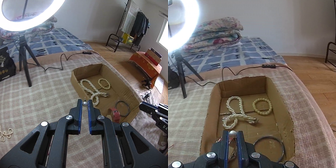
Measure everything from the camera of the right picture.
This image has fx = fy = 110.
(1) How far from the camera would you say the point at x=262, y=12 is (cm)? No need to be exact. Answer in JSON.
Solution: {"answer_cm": 134}
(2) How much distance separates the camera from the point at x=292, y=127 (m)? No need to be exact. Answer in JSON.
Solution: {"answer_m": 0.19}
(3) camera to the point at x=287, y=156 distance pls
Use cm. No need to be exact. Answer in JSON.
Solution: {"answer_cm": 18}
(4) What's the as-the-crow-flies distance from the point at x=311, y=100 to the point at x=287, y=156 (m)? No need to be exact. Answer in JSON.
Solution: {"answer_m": 0.22}
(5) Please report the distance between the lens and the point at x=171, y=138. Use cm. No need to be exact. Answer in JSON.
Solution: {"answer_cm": 22}
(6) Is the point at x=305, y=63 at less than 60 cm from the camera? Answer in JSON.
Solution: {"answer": false}
